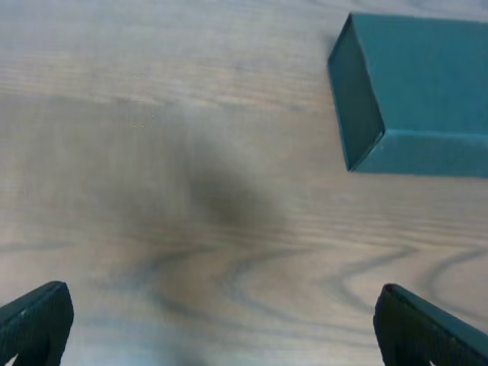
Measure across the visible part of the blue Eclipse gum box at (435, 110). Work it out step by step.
Real size ≈ 18.8 cm
Opposite edges: (432, 174), (440, 19)
Apparent size = √((440 - 432)² + (174 - 19)²) = 155 px
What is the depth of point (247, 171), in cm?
37.9
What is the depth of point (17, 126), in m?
0.380
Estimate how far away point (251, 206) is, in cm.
36.0
